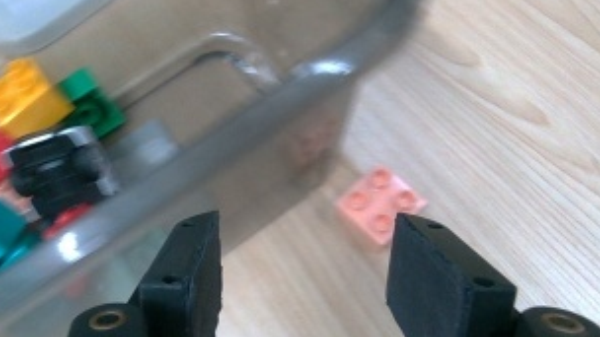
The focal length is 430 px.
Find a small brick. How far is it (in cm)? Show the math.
Location: (379, 205)
Edge pixels: (358, 226), (403, 181)
Apparent size = √((403 − 358)² + (226 − 181)²) = 64 px
True size ≈ 3.2 cm
Distance from the camera = focal length × true size / apparent size = 430 × 3.2 / 64 = 21.5 cm
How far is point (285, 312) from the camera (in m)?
0.222
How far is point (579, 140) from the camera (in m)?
0.224
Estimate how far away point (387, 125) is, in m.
0.241
